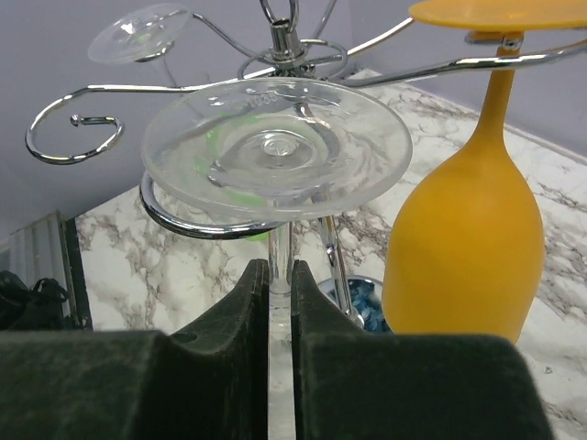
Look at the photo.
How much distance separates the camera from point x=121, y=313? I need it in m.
It's about 0.506 metres away.
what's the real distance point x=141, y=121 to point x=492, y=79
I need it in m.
Around 0.683 metres, point to point.
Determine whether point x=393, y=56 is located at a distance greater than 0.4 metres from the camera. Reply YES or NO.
YES
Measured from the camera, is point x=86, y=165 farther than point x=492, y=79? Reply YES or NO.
YES
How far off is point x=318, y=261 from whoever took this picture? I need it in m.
It's 0.493 metres away.
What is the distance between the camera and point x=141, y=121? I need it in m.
Its depth is about 0.692 metres.
